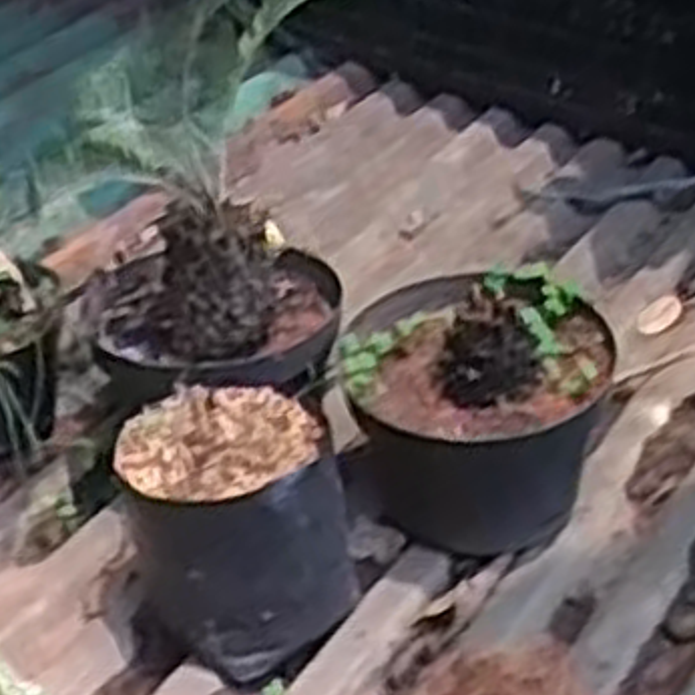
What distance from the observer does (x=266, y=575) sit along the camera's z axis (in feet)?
3.33

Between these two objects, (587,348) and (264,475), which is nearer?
(264,475)

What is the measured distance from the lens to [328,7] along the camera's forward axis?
6.234ft

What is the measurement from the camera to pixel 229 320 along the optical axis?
1.14 meters

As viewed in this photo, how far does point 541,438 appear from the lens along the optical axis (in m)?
1.08

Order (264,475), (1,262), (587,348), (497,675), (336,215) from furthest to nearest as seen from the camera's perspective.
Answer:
1. (336,215)
2. (1,262)
3. (587,348)
4. (264,475)
5. (497,675)

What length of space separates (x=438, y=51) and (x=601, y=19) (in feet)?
0.77

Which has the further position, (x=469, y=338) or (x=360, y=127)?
(x=360, y=127)

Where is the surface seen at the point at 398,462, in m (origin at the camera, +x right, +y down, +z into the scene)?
(0.040, 0.089, 1.118)

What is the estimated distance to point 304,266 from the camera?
125.6cm

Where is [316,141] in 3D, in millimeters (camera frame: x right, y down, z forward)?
(-39, -255, 1764)

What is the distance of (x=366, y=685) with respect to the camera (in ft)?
3.43

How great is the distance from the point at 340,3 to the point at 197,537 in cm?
106.4

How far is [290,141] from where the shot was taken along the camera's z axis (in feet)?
5.79

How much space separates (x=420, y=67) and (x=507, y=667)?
1118mm

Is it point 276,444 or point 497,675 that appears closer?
point 497,675

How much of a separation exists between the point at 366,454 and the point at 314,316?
149 mm

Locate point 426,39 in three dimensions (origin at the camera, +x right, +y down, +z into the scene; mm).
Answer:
(104, -404, 1860)

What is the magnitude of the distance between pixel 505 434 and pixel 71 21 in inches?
50.26

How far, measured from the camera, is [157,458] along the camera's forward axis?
1.03 m

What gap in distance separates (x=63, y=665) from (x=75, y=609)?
0.05 m

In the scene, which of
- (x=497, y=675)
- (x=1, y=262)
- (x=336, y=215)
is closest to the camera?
(x=497, y=675)

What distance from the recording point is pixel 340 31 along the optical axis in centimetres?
189.8
